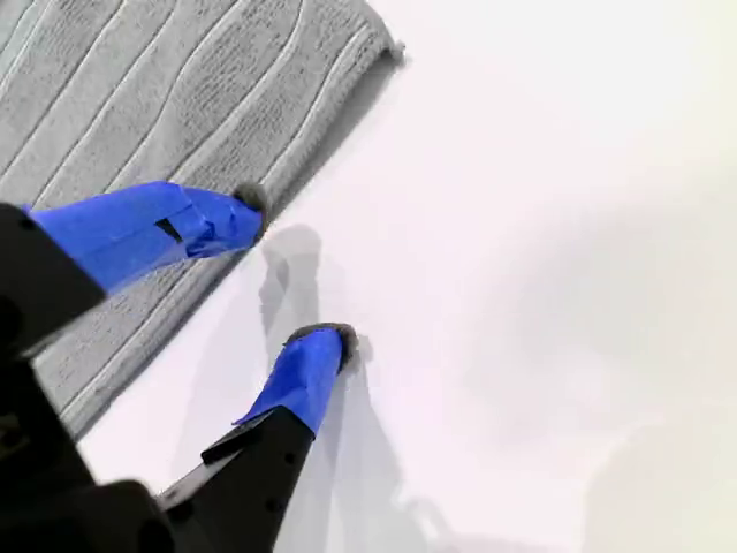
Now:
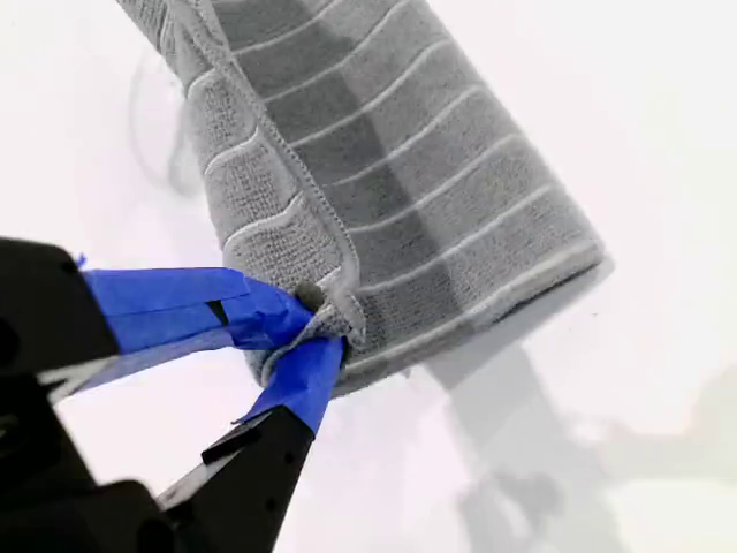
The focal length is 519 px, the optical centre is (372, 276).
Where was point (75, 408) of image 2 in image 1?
out of view
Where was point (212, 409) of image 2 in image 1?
out of view
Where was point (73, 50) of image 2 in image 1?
out of view
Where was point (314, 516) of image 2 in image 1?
out of view
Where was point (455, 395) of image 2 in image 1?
out of view
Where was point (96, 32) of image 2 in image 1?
out of view
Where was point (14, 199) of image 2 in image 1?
out of view
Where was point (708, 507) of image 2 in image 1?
out of view
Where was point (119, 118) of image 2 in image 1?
out of view
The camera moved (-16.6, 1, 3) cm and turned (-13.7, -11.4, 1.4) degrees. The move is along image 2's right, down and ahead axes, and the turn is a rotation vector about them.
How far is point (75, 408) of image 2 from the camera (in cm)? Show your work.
In image 1: out of view, so can't triangulate
Depth by eye ~ 36.0 cm
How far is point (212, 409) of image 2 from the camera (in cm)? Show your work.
In image 1: out of view, so can't triangulate
Depth by eye ~ 30.8 cm
